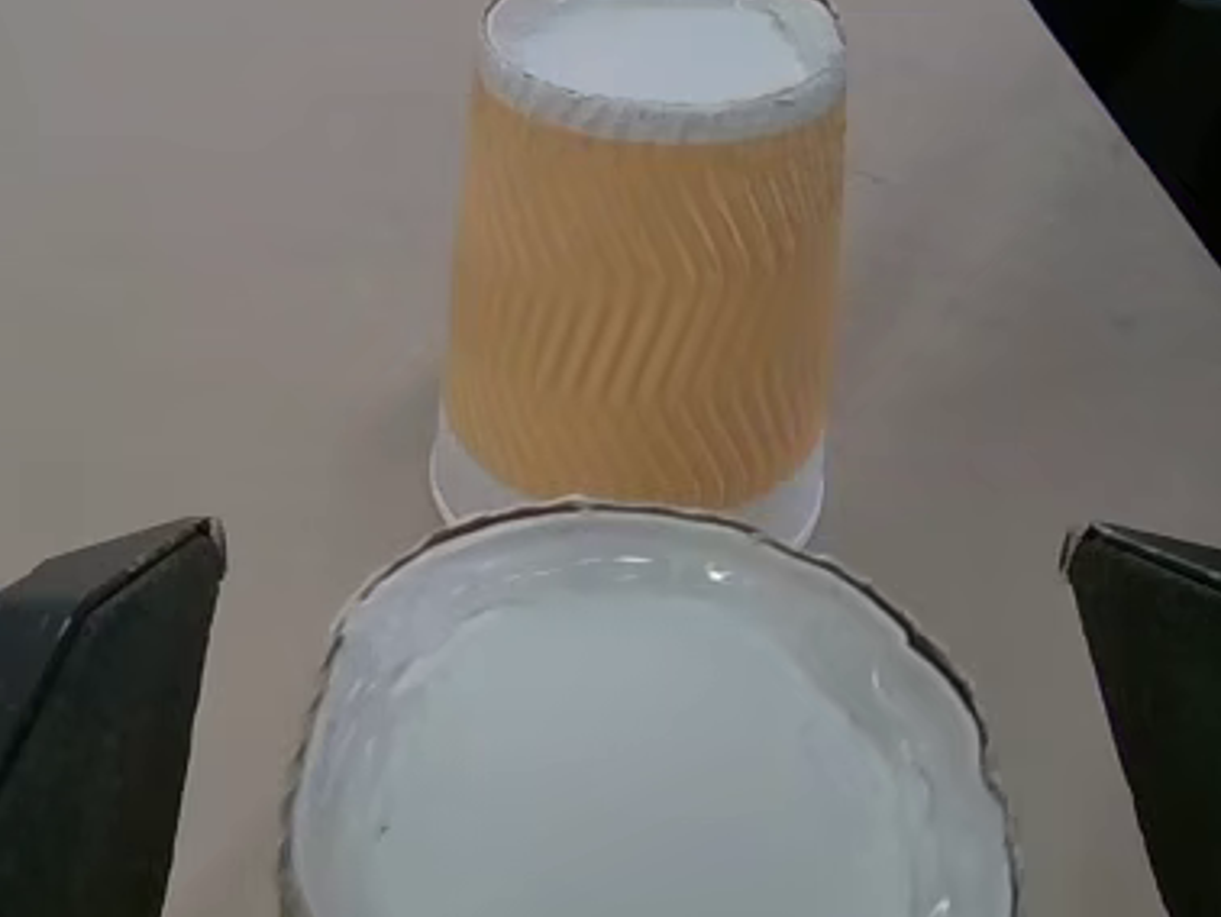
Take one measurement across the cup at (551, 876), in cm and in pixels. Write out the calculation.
True span: about 4.4 cm
Edges: (282, 876), (1012, 876)
Apparent span = 1012 - 282 = 730 px
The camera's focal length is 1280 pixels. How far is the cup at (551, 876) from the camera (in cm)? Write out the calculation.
Depth = focal length * true span / apparent span = 1280 * 4.4 / 730 = 7.7 cm
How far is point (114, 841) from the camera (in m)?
0.08
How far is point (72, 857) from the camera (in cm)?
7.2
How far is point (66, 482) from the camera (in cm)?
21.4
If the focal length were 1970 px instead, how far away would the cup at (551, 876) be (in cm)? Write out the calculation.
Depth = focal length * true span / apparent span = 1970 * 4.4 / 730 = 11.9 cm
